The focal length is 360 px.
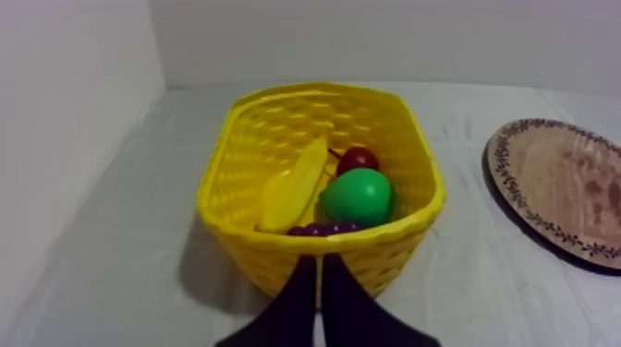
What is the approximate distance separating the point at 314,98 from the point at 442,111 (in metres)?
0.260

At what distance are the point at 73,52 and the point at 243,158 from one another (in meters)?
0.309

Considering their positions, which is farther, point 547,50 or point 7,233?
point 547,50

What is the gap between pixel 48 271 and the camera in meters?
0.342

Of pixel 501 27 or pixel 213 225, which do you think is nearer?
pixel 213 225

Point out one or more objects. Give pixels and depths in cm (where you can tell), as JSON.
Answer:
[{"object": "pear", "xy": [358, 196], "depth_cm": 33.2}, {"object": "grapes", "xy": [323, 227]}, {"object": "banana", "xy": [295, 187], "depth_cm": 38.8}, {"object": "small red fruit", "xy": [358, 159], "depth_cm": 39.5}]

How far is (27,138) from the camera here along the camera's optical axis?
33.0 centimetres

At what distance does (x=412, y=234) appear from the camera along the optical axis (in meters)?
0.242

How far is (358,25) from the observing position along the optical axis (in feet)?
2.011

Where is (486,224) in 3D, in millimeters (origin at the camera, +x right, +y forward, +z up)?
(196, 361, -54)

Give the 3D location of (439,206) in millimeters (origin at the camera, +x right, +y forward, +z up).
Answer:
(94, 248, -22)

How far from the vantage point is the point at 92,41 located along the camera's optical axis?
1.477 ft

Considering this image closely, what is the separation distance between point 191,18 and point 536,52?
2.285ft

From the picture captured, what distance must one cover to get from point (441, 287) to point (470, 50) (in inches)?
19.71

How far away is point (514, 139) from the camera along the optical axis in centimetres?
46.1

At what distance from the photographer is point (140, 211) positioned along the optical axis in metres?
0.420

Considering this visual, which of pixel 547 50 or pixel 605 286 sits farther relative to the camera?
pixel 547 50

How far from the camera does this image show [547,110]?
553 mm
